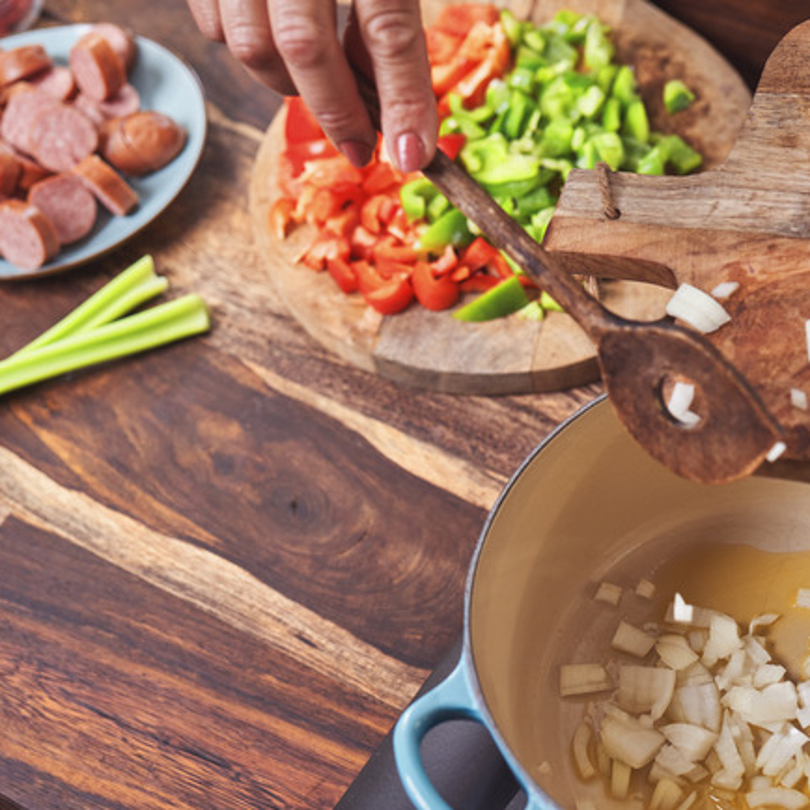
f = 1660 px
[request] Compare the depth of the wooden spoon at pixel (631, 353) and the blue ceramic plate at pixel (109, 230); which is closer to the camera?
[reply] The wooden spoon
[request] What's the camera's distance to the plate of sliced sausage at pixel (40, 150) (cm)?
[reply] 93.4cm
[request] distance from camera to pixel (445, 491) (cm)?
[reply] 82.3cm
